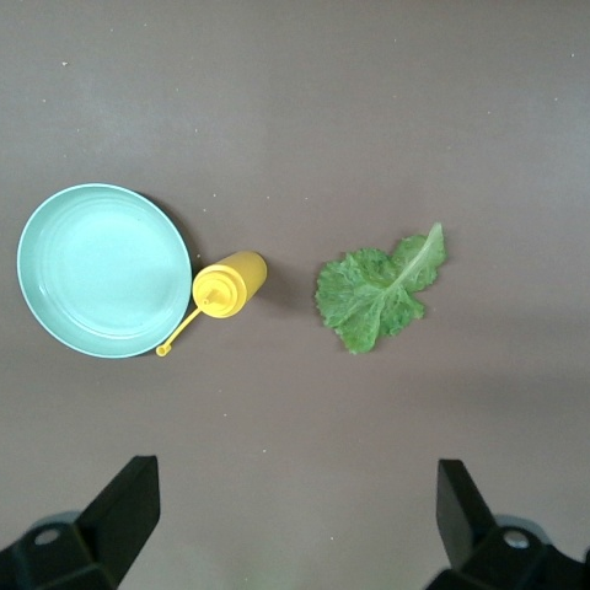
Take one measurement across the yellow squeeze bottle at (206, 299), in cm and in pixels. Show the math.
True size ≈ 3.8 cm
Edges: (194, 280), (217, 318)
Size in the image = sqrt((217 - 194)^2 + (318 - 280)^2) = 44 px
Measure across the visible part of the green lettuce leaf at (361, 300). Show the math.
True size ≈ 13.8 cm
Edges: (321, 314), (437, 276)
Size in the image = sqrt((437 - 321)^2 + (314 - 276)^2) = 122 px
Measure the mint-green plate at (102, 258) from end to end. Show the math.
True size ≈ 19.8 cm
Edges: (17, 271), (191, 271)
Size in the image = 191 - 17 = 174 px
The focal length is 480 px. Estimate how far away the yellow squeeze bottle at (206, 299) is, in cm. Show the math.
Distance from the camera = focal length * true size / size in the image = 480 * 3.8 / 44 = 41.5 cm
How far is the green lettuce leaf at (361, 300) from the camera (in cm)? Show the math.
Distance from the camera = focal length * true size / size in the image = 480 * 13.8 / 122 = 54.3 cm
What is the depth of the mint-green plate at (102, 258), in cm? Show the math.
Distance from the camera = focal length * true size / size in the image = 480 * 19.8 / 174 = 54.6 cm
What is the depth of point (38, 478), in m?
0.61
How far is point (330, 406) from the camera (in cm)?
58.6
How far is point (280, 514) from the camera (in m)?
0.62
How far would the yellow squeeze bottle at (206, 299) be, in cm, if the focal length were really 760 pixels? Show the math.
Distance from the camera = focal length * true size / size in the image = 760 * 3.8 / 44 = 65.6 cm
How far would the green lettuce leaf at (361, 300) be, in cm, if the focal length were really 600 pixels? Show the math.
Distance from the camera = focal length * true size / size in the image = 600 * 13.8 / 122 = 67.9 cm
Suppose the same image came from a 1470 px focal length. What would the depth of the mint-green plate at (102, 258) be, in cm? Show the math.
Distance from the camera = focal length * true size / size in the image = 1470 * 19.8 / 174 = 167.3 cm
